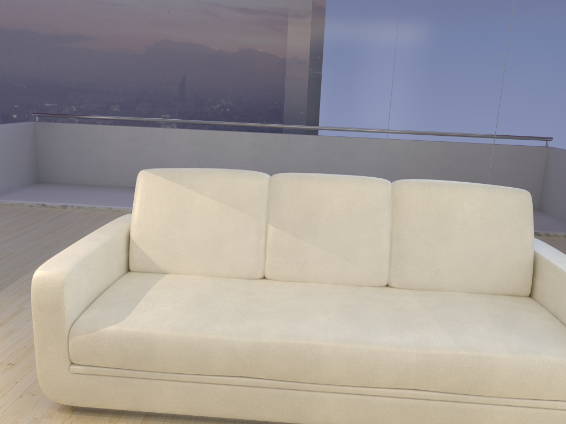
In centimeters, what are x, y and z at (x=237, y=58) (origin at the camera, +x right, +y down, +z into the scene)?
(-95, -321, 1022)

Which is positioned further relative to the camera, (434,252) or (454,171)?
(454,171)

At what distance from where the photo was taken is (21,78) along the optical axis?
797 cm

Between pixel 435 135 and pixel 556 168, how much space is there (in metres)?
1.19

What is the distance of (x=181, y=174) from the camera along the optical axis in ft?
7.61

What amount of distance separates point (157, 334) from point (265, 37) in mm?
9700

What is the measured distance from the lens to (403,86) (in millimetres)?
4549

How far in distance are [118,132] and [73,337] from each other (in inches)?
179

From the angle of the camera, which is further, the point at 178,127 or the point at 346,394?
the point at 178,127

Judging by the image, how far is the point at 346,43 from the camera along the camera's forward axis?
4.49 metres

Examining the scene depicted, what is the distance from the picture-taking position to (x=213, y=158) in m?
5.92

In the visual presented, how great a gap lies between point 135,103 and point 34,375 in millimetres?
7750

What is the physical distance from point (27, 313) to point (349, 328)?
72.3 inches

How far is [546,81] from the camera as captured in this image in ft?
14.6

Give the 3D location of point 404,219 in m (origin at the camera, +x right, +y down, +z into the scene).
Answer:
(0.56, 0.03, 2.24)

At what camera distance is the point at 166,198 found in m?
2.29

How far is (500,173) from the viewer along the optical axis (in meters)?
4.68

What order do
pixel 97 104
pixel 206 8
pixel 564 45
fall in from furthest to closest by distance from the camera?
pixel 206 8 → pixel 97 104 → pixel 564 45

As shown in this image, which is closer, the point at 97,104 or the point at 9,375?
the point at 9,375

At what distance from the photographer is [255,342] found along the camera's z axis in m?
1.75

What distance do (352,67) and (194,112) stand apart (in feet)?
19.4

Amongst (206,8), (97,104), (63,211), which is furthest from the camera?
(206,8)

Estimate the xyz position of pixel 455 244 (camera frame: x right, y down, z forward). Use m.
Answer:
(0.77, 0.15, 2.20)
